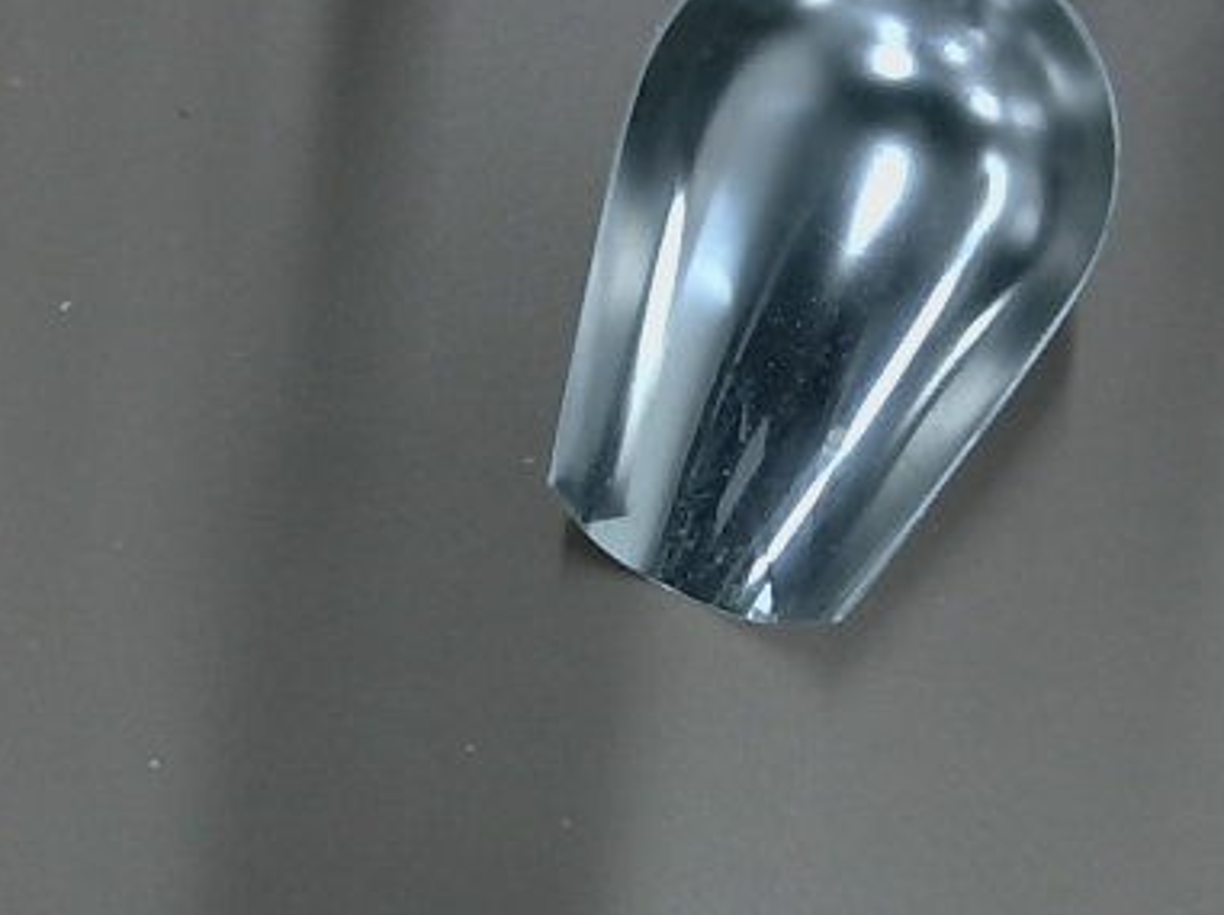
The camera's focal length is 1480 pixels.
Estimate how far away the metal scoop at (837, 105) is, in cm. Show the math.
True size: about 9.5 cm
Endpoints: (654, 48), (1114, 193)
Size in the image = sqrt((1114 - 654)^2 + (193 - 48)^2) = 482 px
Depth = focal length * true size / size in the image = 1480 * 9.5 / 482 = 29.2 cm
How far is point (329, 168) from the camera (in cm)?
33.2
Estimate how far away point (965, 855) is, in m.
0.324
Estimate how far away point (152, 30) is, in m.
0.334
